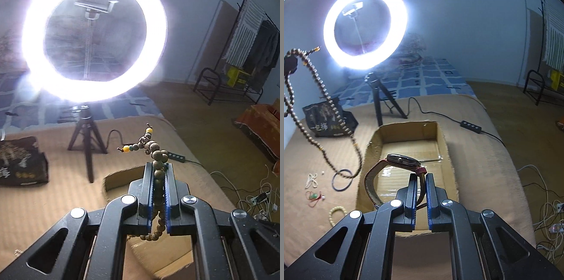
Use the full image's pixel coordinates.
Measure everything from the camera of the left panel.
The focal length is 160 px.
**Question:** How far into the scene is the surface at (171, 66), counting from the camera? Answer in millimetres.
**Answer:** about 1806 millimetres

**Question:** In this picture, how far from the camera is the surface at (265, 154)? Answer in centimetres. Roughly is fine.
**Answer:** about 129 centimetres

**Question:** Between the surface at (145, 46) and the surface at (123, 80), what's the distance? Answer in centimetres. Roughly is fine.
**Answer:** about 8 centimetres

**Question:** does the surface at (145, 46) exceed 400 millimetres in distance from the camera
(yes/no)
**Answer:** no

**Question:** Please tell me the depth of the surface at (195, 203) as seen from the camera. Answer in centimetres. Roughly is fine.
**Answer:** about 7 centimetres

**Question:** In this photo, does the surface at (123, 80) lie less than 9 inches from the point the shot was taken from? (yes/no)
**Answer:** no

